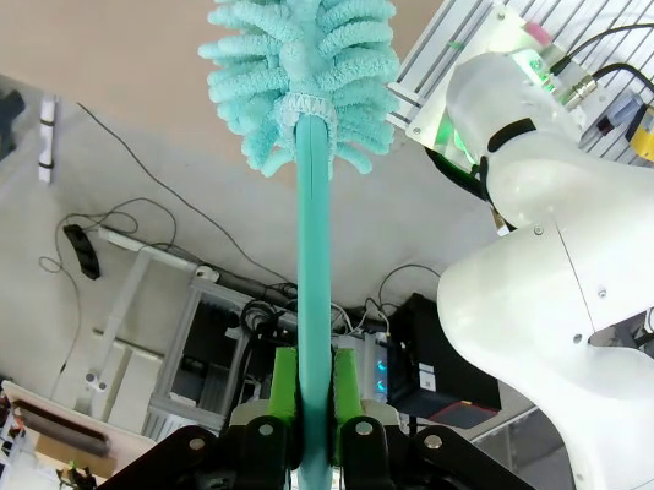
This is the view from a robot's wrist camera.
- Work out whether the duster near [301, 33] or the surface at [184, 158] is the more distant one.
= surface at [184, 158]
- Work out whether the surface at [450, 414] or the surface at [159, 338] is the more distant one.
= surface at [159, 338]
- Work out whether the surface at [87, 50] or the surface at [419, 169] is the more distant one.
= surface at [419, 169]
- Work out whether the surface at [58, 232] or the surface at [55, 143] is the more distant one.
= surface at [58, 232]
- How far does the surface at [450, 414] sit from the duster near [301, 33]? I need it in centimetres. Number only.
= 199
- Find the distance between the surface at [55, 143] and the surface at [184, 158]. I need it in centimetres. Number only.
= 58
